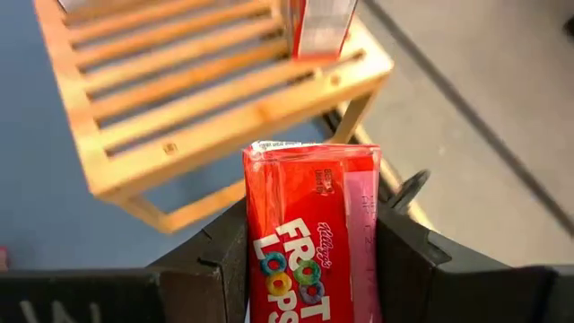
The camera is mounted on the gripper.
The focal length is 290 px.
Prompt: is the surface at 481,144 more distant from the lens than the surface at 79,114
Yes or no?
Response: Yes

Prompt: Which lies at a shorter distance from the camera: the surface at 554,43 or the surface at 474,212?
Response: surface at 474,212

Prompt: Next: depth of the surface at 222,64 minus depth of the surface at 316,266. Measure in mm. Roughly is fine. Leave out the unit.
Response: 145

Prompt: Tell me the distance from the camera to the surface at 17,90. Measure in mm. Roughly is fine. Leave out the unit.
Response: 414

